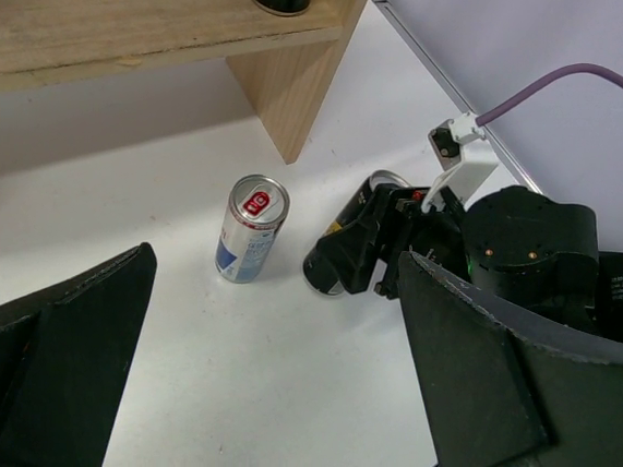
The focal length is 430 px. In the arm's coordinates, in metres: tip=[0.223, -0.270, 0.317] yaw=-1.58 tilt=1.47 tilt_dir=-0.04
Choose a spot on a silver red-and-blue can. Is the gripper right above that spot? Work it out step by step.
Silver red-and-blue can: at (258, 200)
Going straight down, the gripper lands at: (193, 399)
Error right in the image ≈ 0.024 m
Error up in the image ≈ 0.139 m
Image right, in the arm's axes = (cos(yaw), sin(yaw)) = (cos(-1.58), sin(-1.58)) = (-0.009, -1.000)
Image up, in the arm's axes = (-sin(yaw), cos(yaw)) = (1.000, -0.009)
Move = error right · image right + error up · image up = 0.024 · (-0.009, -1.000) + 0.139 · (1.000, -0.009) = (0.139, -0.025) m
New position = tip + move = (0.223, -0.270) + (0.139, -0.025) = (0.362, -0.295) m
Distance to move = √(0.139² + (-0.025)²) = 0.141 m
Lined up (within 0.02 m)? 0.141 ≥ 0.02, so no
